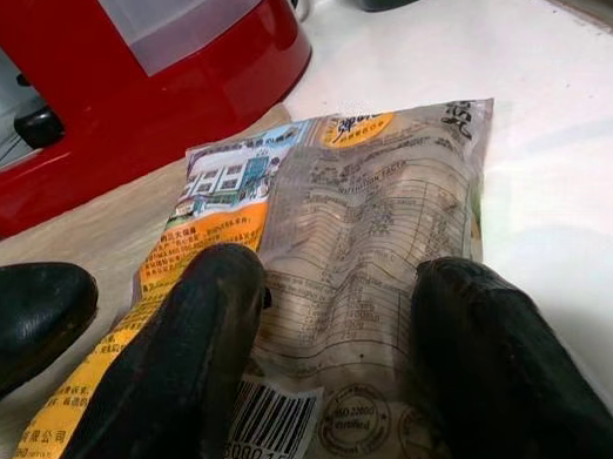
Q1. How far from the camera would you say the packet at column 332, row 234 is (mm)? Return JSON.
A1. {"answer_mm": 132}

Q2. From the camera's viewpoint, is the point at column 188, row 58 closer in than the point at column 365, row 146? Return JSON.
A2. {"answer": false}

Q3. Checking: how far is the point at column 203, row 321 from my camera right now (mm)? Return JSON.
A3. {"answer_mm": 69}

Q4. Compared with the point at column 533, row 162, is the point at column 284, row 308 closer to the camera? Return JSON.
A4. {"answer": true}

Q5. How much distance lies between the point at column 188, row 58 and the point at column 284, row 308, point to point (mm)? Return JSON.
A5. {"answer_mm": 186}

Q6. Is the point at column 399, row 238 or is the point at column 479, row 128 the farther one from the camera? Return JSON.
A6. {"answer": "point at column 479, row 128"}

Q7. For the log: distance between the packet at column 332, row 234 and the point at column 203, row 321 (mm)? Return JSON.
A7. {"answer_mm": 68}

